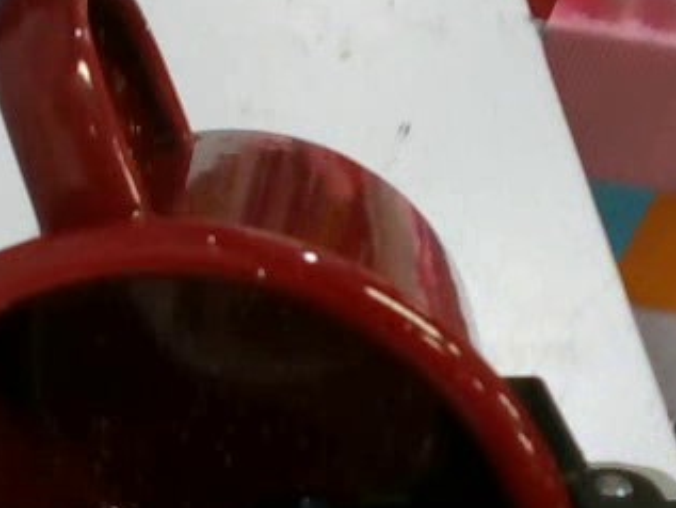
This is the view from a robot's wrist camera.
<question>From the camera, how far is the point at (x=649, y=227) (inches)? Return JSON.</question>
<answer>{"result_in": 46.9}</answer>
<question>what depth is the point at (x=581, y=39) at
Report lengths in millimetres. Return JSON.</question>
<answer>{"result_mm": 1050}</answer>
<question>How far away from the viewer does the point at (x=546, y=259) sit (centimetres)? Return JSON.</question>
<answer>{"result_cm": 46.2}</answer>
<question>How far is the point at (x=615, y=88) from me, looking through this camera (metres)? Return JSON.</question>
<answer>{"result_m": 1.084}</answer>
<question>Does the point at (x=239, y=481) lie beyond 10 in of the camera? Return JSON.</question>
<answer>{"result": false}</answer>
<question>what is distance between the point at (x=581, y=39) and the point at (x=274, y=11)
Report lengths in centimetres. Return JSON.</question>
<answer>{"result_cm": 56.1}</answer>
